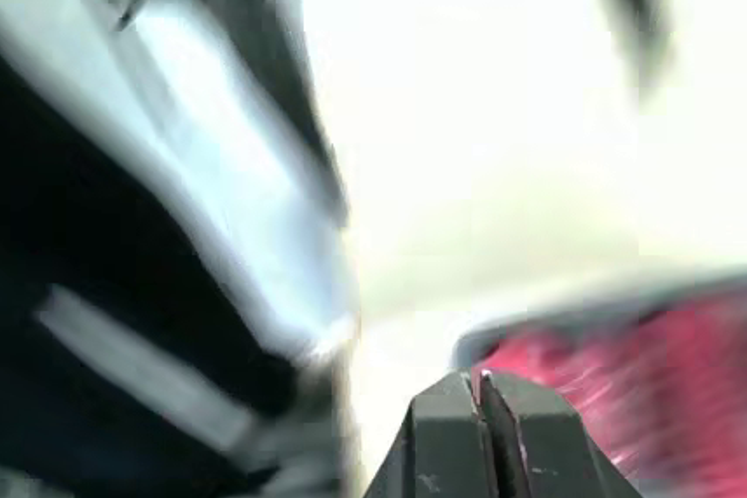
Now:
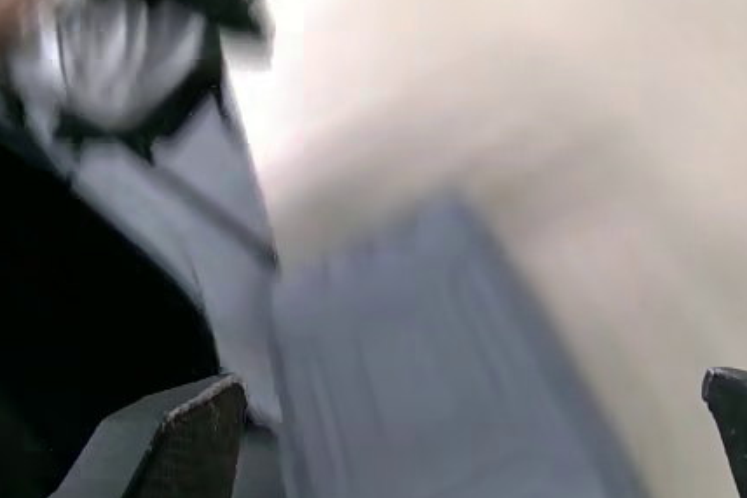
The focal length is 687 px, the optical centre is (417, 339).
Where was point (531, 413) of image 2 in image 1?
out of view
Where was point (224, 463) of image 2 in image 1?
on the gripper
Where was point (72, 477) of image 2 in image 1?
on the gripper
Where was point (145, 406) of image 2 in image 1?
on the gripper
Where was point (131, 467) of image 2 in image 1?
on the gripper
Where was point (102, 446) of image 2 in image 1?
on the gripper
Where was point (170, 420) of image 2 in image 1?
on the gripper
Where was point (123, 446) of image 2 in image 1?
on the gripper
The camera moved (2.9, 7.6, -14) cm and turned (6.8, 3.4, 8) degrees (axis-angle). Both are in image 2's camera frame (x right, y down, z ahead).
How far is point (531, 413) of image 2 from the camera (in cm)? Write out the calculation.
Same point in image 1: out of view, so can't triangulate
Depth by eye ≈ 27.0 cm
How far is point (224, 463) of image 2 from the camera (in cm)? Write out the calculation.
Same point in image 1: it moves with the camera, so can't triangulate
Depth by eye ≈ 9.3 cm
